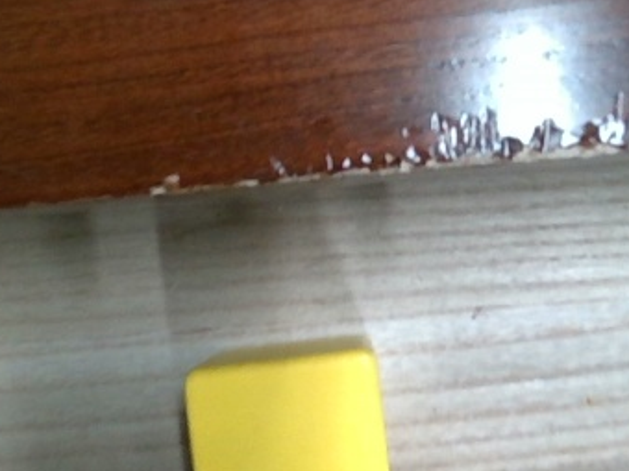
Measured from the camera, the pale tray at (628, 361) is 0.221 m away.
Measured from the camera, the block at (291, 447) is 0.178 m away.
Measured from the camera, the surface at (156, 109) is 0.147 m away.
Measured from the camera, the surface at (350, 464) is 0.177 m away.
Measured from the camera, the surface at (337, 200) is 0.228 m away.
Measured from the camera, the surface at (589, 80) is 0.143 m away.
